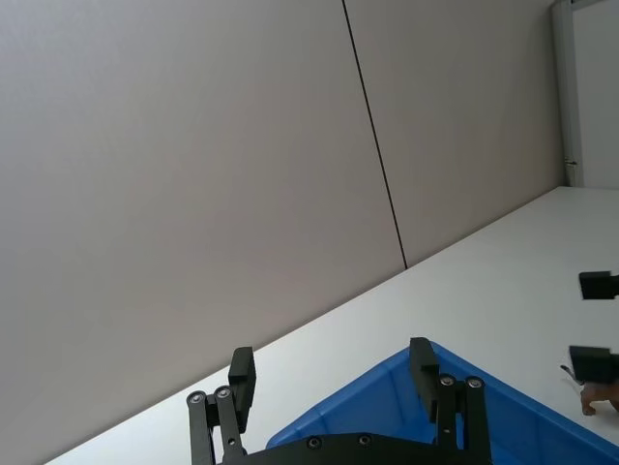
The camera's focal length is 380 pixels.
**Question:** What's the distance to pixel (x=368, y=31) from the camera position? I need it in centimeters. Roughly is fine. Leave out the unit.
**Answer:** 54

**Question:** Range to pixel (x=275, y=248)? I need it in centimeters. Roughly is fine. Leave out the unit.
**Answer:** 53

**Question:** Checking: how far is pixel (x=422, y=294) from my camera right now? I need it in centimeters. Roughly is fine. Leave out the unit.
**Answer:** 56

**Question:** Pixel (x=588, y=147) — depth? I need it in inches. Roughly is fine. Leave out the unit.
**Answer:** 28

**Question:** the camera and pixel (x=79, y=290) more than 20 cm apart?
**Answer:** yes

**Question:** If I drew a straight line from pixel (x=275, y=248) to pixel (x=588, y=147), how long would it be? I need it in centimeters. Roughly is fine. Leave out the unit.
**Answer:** 63

